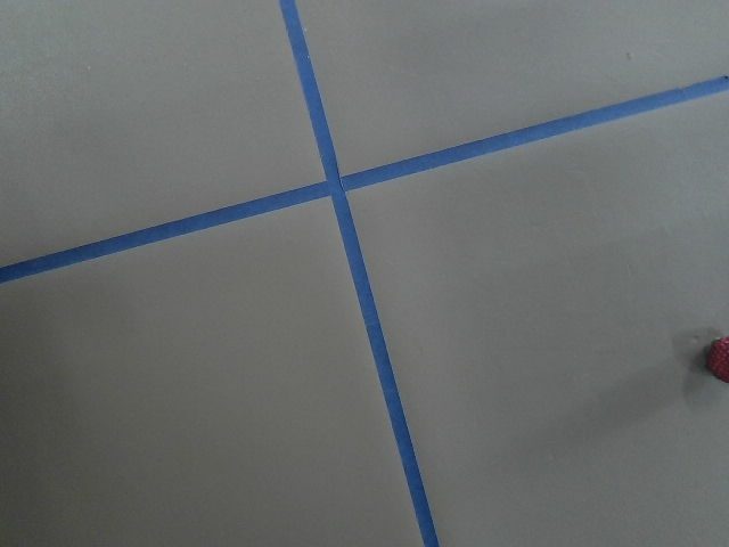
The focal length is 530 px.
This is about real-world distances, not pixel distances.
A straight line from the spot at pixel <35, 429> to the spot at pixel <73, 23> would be 265 millimetres long.
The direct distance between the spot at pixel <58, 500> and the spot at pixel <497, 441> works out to 295 millimetres.
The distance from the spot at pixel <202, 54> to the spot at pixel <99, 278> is 159 millimetres.
